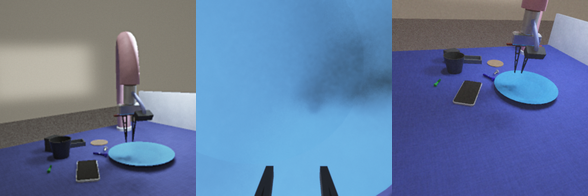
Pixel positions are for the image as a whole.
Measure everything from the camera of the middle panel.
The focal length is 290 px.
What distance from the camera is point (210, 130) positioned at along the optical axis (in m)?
0.20

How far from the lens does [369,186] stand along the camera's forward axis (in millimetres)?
207

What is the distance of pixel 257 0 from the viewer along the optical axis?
0.16 m

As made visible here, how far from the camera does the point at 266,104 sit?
7.51 inches

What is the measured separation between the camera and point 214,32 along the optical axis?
0.550 feet

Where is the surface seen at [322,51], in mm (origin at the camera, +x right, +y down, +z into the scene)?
(18, -28, 174)

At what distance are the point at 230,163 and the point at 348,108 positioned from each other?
0.314 feet

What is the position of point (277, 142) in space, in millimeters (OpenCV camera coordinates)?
(-12, 32, 206)

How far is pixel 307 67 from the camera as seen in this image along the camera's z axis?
17.8cm

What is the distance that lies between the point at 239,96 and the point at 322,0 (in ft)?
0.26

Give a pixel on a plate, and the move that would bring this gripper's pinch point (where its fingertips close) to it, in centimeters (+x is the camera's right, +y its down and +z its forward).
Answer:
[288,92], offset (-0.5, -4.2, 3.7)

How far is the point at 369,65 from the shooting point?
17.7 cm

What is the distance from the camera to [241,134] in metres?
0.20
